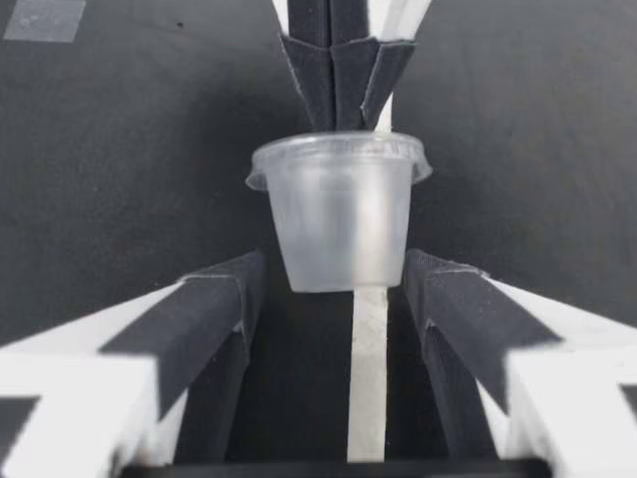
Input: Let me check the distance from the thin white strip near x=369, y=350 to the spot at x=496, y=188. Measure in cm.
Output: 6.1 cm
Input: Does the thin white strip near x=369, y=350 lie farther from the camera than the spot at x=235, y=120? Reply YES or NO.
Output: NO
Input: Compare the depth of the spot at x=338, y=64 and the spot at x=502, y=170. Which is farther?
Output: The spot at x=502, y=170
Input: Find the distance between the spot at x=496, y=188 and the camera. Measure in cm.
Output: 18.2 cm
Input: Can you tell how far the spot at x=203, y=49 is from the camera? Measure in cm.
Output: 20.3 cm
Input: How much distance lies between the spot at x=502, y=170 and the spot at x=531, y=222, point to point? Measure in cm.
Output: 1.8 cm
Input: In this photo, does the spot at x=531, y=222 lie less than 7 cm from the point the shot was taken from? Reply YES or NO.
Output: NO
